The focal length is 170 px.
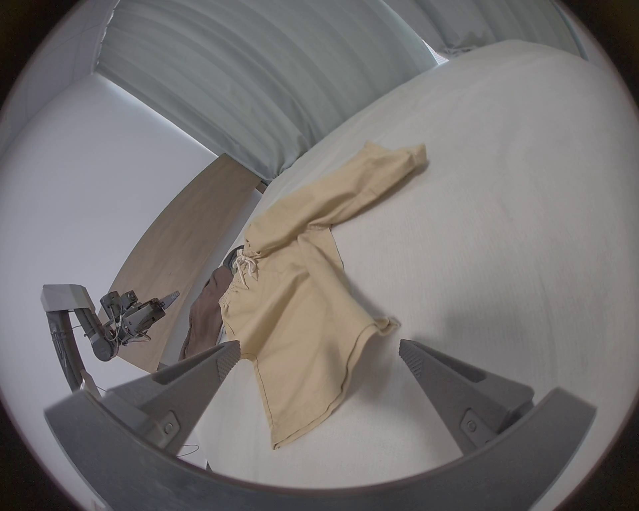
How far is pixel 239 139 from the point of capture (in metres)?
1.072

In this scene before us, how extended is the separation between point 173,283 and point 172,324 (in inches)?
8.38

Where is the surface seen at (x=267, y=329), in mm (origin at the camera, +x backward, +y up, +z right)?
(-238, -109, -77)

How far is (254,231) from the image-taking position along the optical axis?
0.417 metres

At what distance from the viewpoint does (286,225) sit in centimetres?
31.8

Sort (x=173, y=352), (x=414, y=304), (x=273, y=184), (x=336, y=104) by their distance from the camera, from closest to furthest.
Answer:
(x=414, y=304), (x=173, y=352), (x=336, y=104), (x=273, y=184)

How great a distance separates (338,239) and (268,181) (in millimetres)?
1312

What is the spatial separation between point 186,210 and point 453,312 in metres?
1.256

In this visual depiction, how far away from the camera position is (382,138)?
340 mm

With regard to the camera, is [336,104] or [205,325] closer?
[205,325]

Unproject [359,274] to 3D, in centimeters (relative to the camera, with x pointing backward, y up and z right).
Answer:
(-18.6, -2.1, 4.5)

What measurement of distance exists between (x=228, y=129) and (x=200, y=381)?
1.496 m

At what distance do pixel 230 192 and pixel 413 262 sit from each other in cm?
130.0

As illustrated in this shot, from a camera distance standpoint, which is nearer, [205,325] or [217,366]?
[217,366]

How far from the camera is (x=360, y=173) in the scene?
0.725 ft

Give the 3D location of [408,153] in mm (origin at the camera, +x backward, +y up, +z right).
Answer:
(-178, 125, 110)

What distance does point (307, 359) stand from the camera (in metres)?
0.173

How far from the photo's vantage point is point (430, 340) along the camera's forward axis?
0.337 ft

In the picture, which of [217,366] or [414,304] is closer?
[217,366]

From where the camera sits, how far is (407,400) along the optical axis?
89 mm

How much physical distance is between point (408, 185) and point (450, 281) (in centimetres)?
14.1

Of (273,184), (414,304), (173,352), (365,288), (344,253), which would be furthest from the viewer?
(273,184)

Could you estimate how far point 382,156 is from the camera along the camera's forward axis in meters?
0.201
